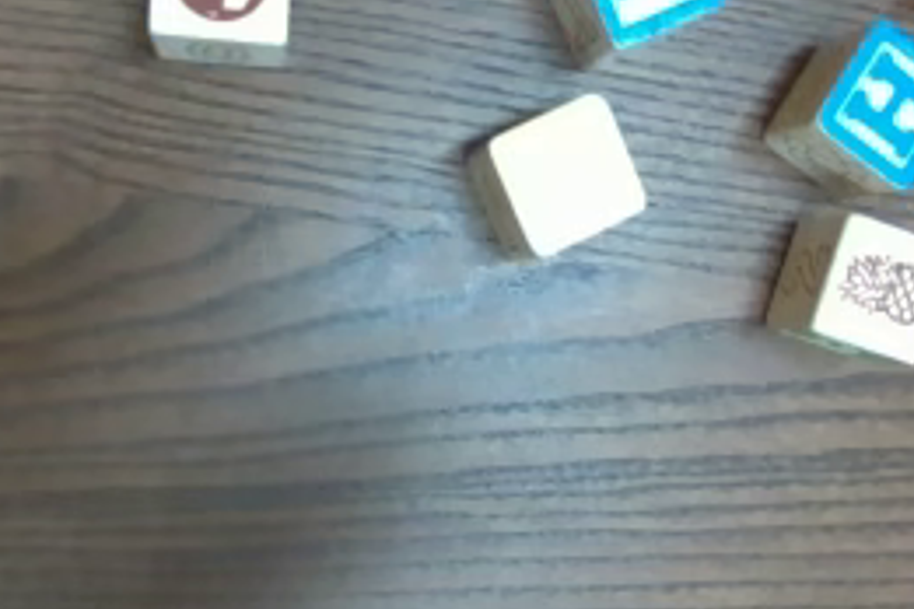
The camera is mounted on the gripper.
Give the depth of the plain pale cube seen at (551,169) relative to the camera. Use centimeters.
26.4 centimeters

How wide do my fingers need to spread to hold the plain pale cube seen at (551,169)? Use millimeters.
35 millimeters

